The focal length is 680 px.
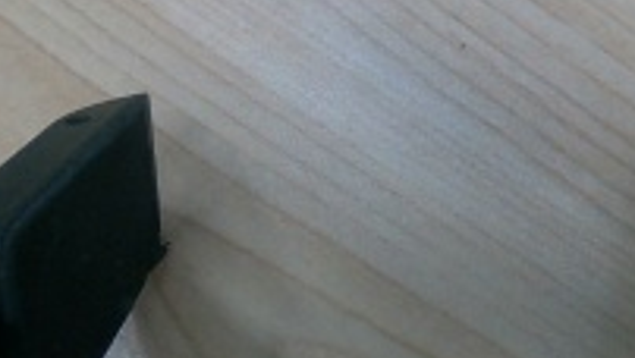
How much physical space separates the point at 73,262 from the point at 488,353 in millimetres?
55

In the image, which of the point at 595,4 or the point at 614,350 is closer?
the point at 614,350

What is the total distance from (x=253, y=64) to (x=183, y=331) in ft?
0.14

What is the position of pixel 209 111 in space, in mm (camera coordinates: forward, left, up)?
(111, 17, 11)

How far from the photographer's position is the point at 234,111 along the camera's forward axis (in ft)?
0.36

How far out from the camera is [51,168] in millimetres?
72

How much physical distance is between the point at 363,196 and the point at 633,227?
0.132ft

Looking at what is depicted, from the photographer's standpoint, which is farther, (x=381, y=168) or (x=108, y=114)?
(x=381, y=168)

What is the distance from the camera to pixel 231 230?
0.340 ft

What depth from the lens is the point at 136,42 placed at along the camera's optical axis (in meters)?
0.12

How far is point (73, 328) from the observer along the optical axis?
0.07 m

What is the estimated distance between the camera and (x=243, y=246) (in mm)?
103

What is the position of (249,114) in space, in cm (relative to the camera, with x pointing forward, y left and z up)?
(11.1, 1.1, 1.1)

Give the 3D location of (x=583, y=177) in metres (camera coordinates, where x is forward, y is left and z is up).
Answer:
(0.103, -0.041, 0.000)

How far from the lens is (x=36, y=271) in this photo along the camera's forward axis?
0.07 metres

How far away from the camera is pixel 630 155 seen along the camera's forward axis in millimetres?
103

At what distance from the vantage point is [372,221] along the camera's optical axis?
103 mm

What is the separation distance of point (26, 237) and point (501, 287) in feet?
0.21

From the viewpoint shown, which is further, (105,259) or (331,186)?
(331,186)

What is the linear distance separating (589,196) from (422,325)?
3.2 cm

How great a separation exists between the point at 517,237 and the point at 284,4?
0.182ft
